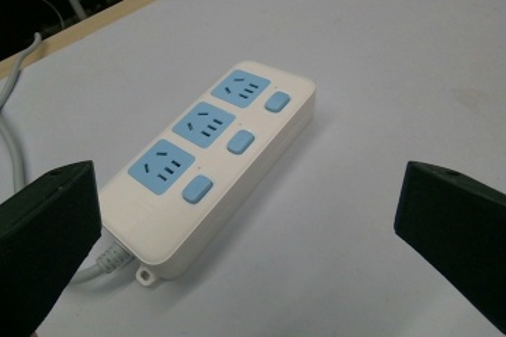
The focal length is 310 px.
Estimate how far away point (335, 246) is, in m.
0.177
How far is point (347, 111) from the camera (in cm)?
23.3
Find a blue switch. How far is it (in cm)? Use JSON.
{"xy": [198, 186], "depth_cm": 17.9}
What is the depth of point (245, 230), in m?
0.192
